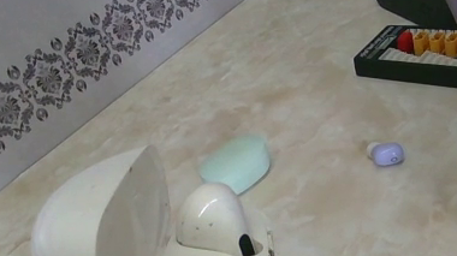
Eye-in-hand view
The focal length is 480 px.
Q: If the centre marker had to be moved to sit on the lid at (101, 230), should the marker go left or right? Answer in JSON.
A: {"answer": "left"}
Q: A point one quarter of the way from the white earbud at (211, 218) toward the lid lies on which side of the white earbud at (211, 218), left or right? Answer in JSON.
A: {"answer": "left"}
